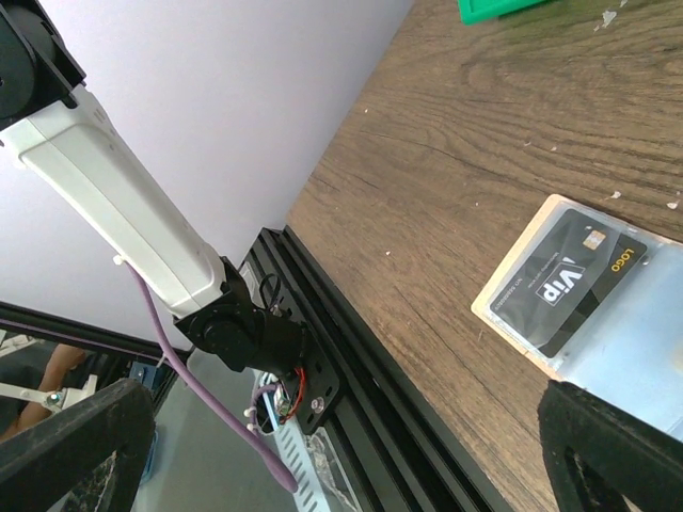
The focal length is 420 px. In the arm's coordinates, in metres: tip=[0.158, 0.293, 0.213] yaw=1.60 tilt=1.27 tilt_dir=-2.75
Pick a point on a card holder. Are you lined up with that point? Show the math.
Card holder: pixel (639, 353)
Where the gripper would land if it went straight down: (667, 499)
Gap right in the image ≈ 0.019 m, after correcting for the viewing angle (in raw pixels, the point is left of the landing spot)
Gap up in the image ≈ 0.063 m
Image right, in the arm's axes = (cos(yaw), sin(yaw)) = (cos(1.60), sin(1.60)) = (-0.029, 1.000)
Image up, in the arm's axes = (-sin(yaw), cos(yaw)) = (-1.000, -0.029)
Move = gap right × image right + gap up × image up = 0.019 × (-0.029, 1.000) + 0.063 × (-1.000, -0.029) = (-0.064, 0.017) m
Goal = tip + move = (0.158, 0.293) + (-0.064, 0.017) = (0.094, 0.310) m
Length of the move = √((-0.064)² + 0.017²) = 0.066 m
Lined up (within 0.02 m)? 0.066 ≥ 0.02, so no
